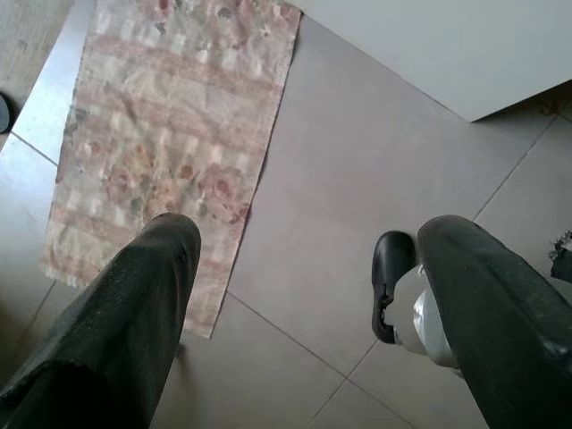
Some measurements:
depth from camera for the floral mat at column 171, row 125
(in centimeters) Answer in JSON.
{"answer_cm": 65.5}
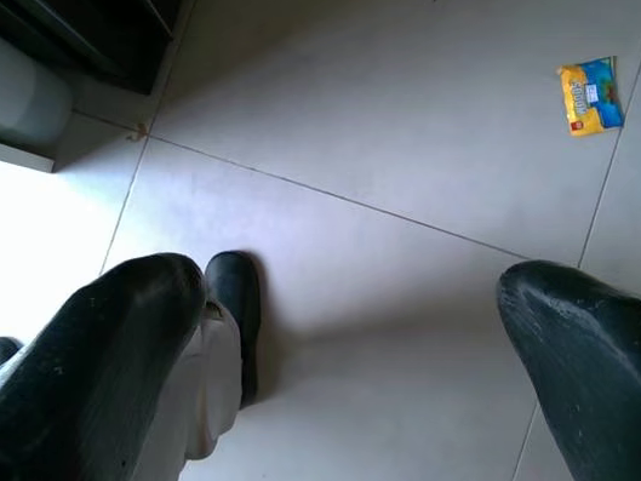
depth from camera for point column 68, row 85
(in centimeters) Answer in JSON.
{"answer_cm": 61.7}
